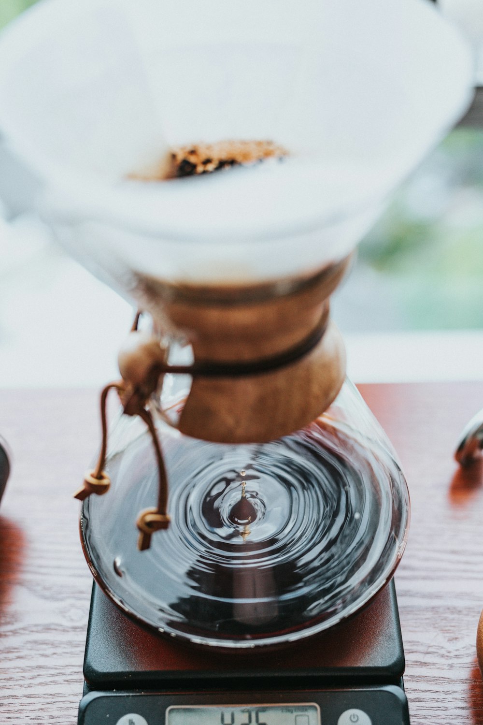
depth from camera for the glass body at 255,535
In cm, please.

about 47.7 cm

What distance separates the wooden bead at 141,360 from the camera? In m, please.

about 0.382 m

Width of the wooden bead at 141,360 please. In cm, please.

about 2.0 cm

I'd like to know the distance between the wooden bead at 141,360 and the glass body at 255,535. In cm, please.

about 12.7 cm

